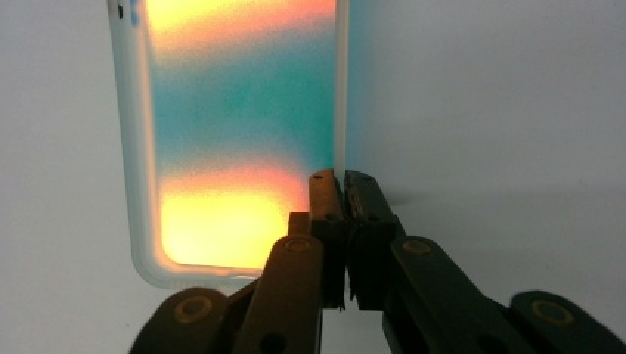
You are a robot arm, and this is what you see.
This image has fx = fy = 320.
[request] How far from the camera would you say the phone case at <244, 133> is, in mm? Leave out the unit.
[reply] 101
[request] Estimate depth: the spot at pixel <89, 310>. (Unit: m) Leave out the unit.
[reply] 0.16
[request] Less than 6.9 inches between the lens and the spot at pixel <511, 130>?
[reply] Yes.
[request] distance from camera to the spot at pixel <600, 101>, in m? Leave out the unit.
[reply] 0.10
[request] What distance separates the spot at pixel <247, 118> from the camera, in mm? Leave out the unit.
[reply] 100
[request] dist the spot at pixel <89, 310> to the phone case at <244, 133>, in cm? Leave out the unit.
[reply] 13
